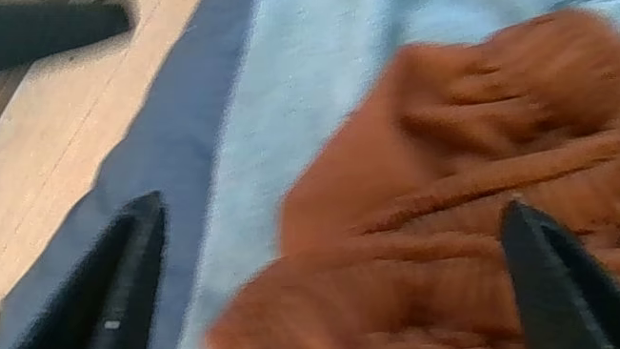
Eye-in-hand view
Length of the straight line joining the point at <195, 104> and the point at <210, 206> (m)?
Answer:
0.062 meters.
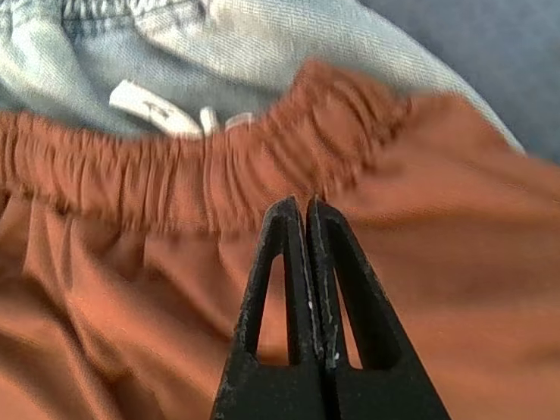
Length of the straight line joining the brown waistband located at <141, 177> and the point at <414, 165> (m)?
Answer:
0.101 meters.
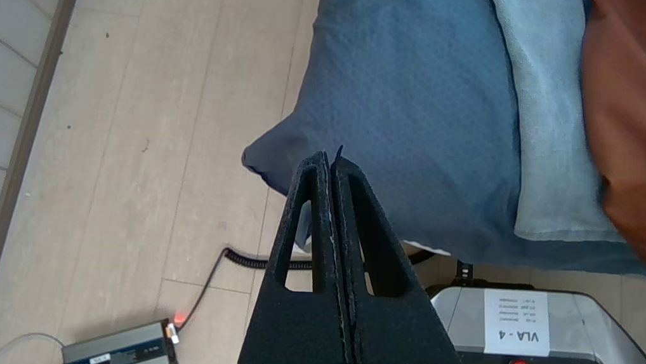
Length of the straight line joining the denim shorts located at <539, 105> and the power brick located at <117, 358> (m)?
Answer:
0.944 meters.
